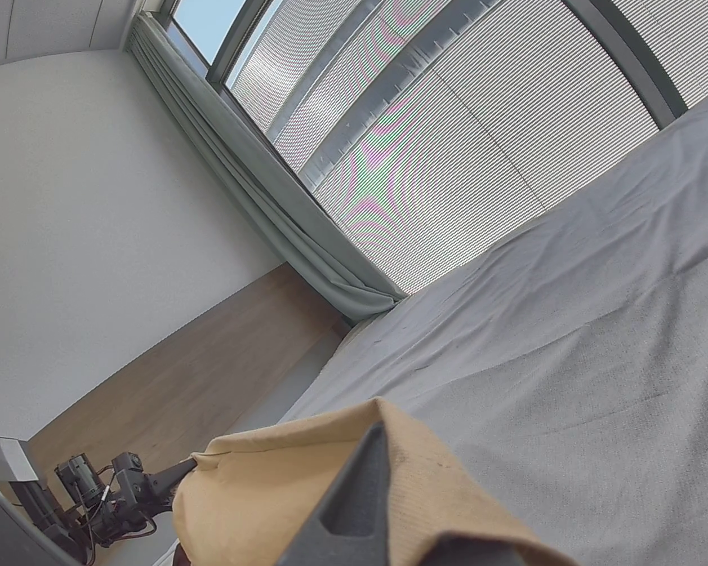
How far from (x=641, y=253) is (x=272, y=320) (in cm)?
124.9

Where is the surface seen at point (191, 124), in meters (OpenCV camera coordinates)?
(-0.900, -0.834, 1.366)

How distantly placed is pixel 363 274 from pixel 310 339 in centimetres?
37.8

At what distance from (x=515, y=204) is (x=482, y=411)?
0.899 m

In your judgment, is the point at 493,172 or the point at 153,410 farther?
the point at 493,172

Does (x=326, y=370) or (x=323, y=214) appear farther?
(x=323, y=214)

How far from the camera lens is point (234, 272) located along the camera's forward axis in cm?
130.6

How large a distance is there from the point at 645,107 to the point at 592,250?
81.0cm

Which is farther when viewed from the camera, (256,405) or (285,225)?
(285,225)

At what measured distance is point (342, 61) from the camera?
104.6 centimetres

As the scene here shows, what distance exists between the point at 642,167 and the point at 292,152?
137.0 cm

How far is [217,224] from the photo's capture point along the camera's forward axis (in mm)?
1377

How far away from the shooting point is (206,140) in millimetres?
1342

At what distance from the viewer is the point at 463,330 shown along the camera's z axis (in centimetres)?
58.4

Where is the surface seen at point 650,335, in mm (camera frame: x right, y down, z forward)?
(304, 60, 207)

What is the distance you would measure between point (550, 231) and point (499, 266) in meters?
0.167

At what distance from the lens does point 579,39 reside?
622mm

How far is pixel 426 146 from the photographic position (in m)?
1.041

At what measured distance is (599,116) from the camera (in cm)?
70.5

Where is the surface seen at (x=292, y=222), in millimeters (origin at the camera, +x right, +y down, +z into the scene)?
(-287, -275, 1323)

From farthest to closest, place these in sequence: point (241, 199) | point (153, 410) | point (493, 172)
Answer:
point (241, 199) > point (493, 172) > point (153, 410)

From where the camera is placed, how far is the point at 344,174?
1.249 m

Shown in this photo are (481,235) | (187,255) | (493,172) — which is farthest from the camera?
(187,255)
